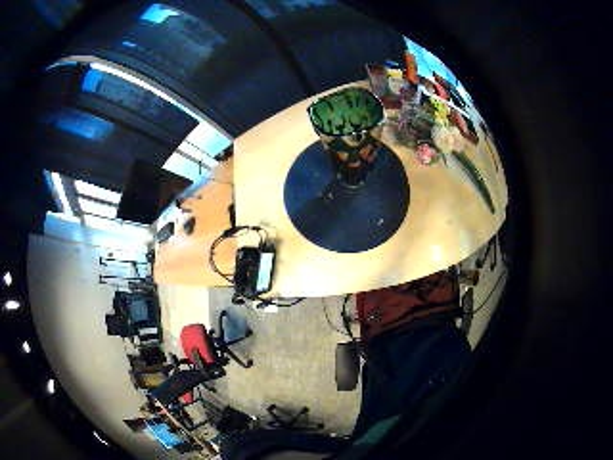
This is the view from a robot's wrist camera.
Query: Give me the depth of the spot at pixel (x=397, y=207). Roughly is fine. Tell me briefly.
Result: Maybe 11 in.
